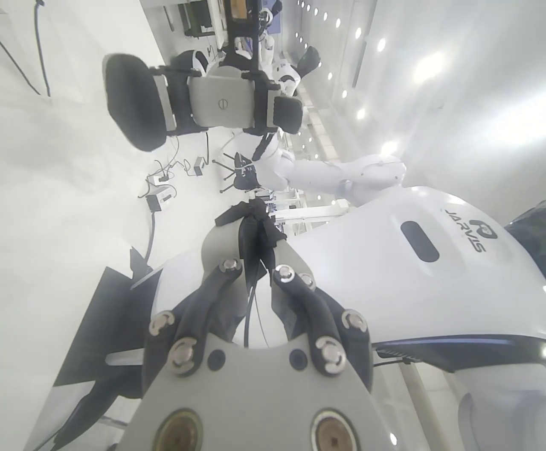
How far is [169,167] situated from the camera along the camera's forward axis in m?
1.78

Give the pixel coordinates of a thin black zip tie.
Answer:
(251,305)

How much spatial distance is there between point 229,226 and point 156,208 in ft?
4.94

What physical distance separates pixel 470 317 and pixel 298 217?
435.7 cm

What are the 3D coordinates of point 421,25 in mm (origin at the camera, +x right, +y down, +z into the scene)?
(2700, -3360, 3230)

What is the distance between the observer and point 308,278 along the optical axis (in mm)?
91

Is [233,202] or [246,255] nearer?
[246,255]

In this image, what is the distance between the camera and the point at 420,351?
0.27 metres

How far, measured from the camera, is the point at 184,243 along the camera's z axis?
1.87 meters

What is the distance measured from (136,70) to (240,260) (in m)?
0.14

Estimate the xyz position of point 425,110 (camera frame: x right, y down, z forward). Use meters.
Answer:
(2.961, -2.060, 3.470)

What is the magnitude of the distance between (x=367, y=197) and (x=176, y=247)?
1.65 metres

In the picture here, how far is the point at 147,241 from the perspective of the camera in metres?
1.35

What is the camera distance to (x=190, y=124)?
0.558 ft

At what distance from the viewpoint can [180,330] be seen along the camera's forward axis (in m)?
0.07

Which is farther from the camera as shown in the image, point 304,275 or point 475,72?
point 475,72

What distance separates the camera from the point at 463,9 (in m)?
2.74

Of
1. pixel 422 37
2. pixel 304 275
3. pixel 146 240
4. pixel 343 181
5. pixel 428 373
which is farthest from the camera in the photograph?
pixel 422 37
